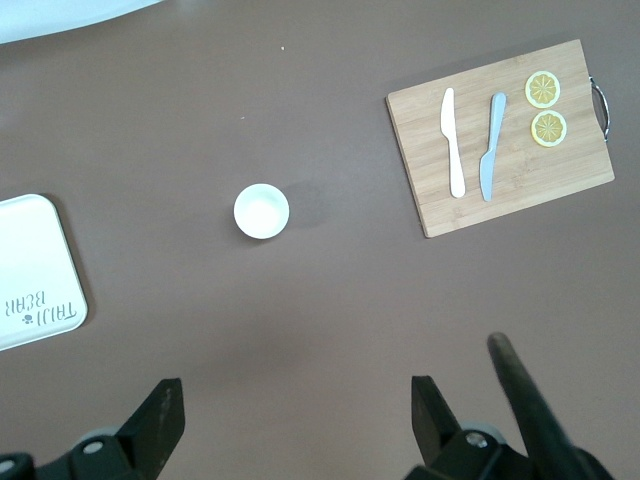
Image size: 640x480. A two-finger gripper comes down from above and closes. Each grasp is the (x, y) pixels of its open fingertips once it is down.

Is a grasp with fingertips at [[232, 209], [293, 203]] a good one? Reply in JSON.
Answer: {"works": true}

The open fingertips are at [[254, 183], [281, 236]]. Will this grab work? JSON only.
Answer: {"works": true}

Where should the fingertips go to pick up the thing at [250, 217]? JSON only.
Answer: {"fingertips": [[254, 240], [272, 182]]}

